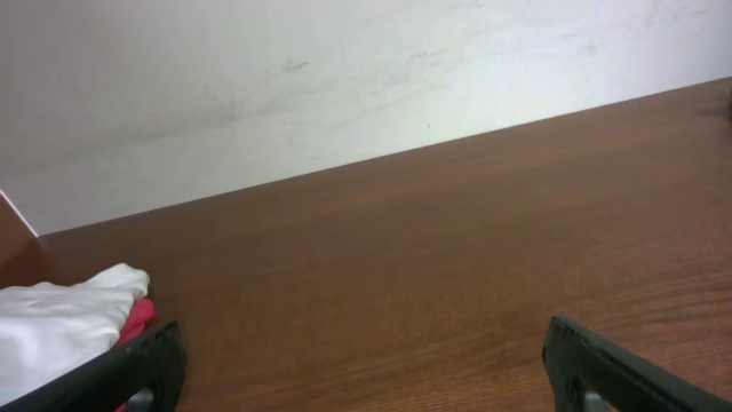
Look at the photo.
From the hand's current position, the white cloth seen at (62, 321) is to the left.
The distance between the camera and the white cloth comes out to 0.302 metres.
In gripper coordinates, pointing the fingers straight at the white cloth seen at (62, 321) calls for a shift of 0.250 metres to the left and 0.145 metres down.
